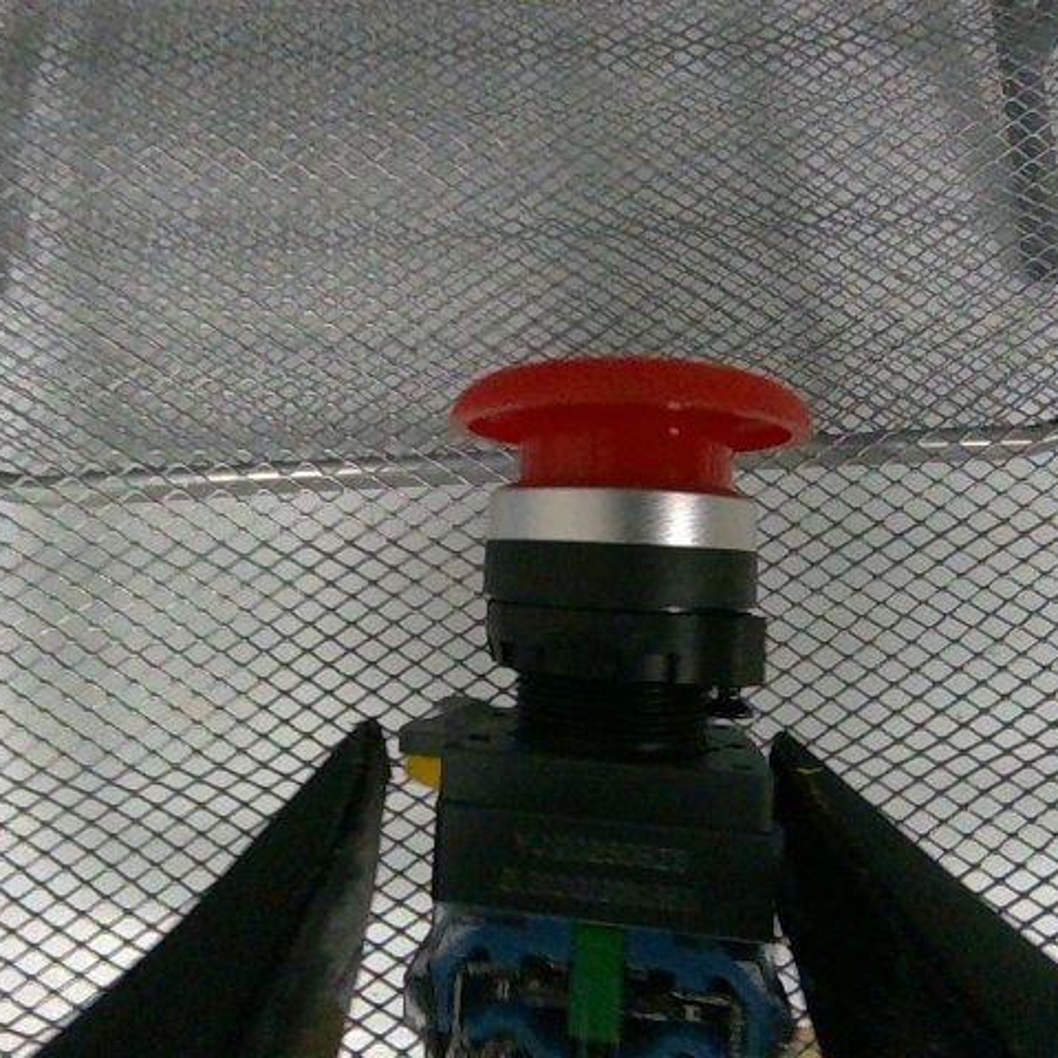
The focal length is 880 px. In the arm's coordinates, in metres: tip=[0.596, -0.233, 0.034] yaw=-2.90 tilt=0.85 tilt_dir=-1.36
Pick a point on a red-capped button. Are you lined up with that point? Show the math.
Red-capped button: pixel (638, 419)
Where the gripper would land if lowered vertically: (559, 727)
Error right in the picture ≈ 0.006 m
Error up in the picture ≈ 0.030 m
Picture right, in the arm's axes = (cos(yaw), sin(yaw)) = (cos(-2.90), sin(-2.90)) = (-0.971, -0.239)
Picture up, in the arm's axes = (-sin(yaw), cos(yaw)) = (0.239, -0.971)
Move = error right × picture right + error up × picture up = 0.006 × (-0.971, -0.239) + 0.030 × (0.239, -0.971) = (0.001, -0.031) m
Goal = tip + move = (0.596, -0.233) + (0.001, -0.031) = (0.597, -0.264) m
Distance to move = √(0.001² + (-0.031)²) = 0.031 m
Lined up (within 0.02 m)? 0.031 ≥ 0.02, so no
